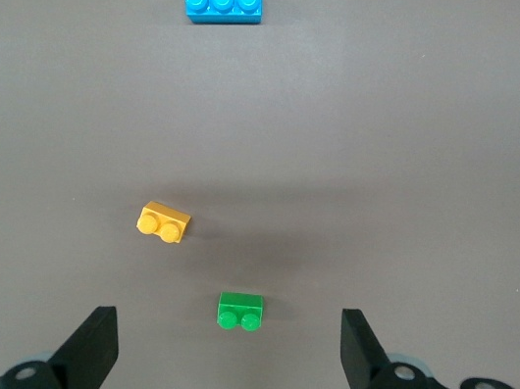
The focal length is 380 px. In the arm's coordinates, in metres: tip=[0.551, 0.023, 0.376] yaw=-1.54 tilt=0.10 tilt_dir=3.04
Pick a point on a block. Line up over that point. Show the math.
Block: pixel (223, 5)
Where the gripper would land: (251, 167)
Error right in the picture: about -0.029 m
Error up in the picture: about 0.208 m
Picture right, in the arm's axes = (cos(yaw), sin(yaw)) = (cos(-1.54), sin(-1.54)) = (0.031, -1.000)
Picture up, in the arm's axes = (-sin(yaw), cos(yaw)) = (1.000, 0.031)
Move = error right * picture right + error up * picture up = -0.029 * (0.031, -1.000) + 0.208 * (1.000, 0.031) = (0.207, 0.035) m
Goal = tip + move = (0.551, 0.023) + (0.207, 0.035) = (0.758, 0.058) m
Length of the move = sqrt(0.207^2 + 0.035^2) = 0.210 m
Lined up already (within 0.02 m)? 0.210 >= 0.02, so no
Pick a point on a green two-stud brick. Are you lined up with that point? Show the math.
Green two-stud brick: pixel (237, 309)
Where the gripper would land: (251, 167)
Error right in the picture: about -0.023 m
Error up in the picture: about -0.194 m
Picture right, in the arm's axes = (cos(yaw), sin(yaw)) = (cos(-1.54), sin(-1.54)) = (0.031, -1.000)
Picture up, in the arm's axes = (-sin(yaw), cos(yaw)) = (1.000, 0.031)
Move = error right * picture right + error up * picture up = -0.023 * (0.031, -1.000) + (-0.194) * (1.000, 0.031) = (-0.195, 0.017) m
Goal = tip + move = (0.551, 0.023) + (-0.195, 0.017) = (0.356, 0.040) m
Length of the move = sqrt((-0.195)^2 + 0.017^2) = 0.196 m
Lined up (within 0.02 m)? 0.196 >= 0.02, so no
